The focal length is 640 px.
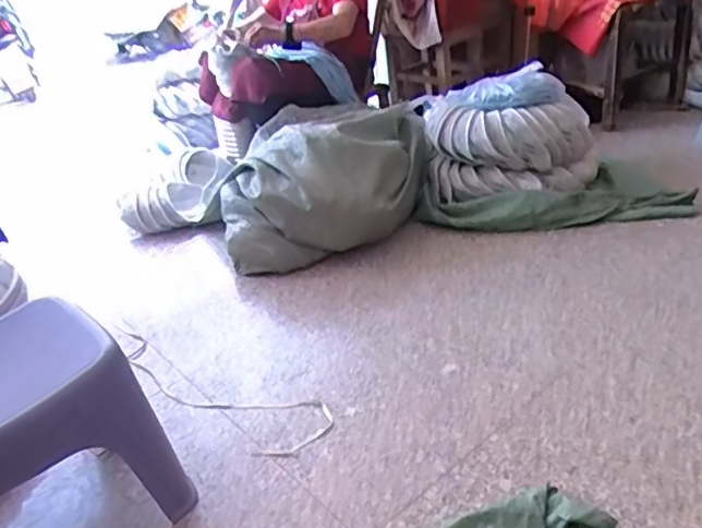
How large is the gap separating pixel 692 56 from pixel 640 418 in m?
1.923

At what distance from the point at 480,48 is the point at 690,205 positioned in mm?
1104

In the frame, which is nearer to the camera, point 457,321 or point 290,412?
point 290,412

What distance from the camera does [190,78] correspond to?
2.607m

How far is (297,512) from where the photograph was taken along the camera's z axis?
1.065 meters

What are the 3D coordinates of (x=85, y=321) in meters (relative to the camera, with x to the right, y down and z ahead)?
(-0.398, 0.086, 0.957)

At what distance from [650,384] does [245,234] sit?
1054mm

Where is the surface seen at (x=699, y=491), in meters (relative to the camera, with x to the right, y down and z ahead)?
(0.553, 0.361, 1.014)

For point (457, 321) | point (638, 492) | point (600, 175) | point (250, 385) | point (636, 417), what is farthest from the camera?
point (600, 175)

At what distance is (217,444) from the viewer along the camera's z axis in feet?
3.960

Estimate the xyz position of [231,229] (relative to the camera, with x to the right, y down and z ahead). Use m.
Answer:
(-0.329, -0.095, 1.758)

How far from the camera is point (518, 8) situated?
2.517 meters

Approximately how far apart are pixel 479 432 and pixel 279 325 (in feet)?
1.830

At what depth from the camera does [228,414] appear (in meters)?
1.277

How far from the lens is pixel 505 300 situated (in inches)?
60.34

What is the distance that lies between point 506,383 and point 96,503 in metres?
0.797

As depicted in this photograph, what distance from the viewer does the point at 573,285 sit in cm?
156.0

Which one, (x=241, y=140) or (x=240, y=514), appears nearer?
(x=240, y=514)

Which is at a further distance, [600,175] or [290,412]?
[600,175]

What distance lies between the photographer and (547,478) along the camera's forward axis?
106.8 centimetres

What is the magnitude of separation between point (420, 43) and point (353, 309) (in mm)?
1285

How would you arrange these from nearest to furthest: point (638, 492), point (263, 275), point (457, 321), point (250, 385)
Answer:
point (638, 492) → point (250, 385) → point (457, 321) → point (263, 275)

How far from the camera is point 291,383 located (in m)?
1.354
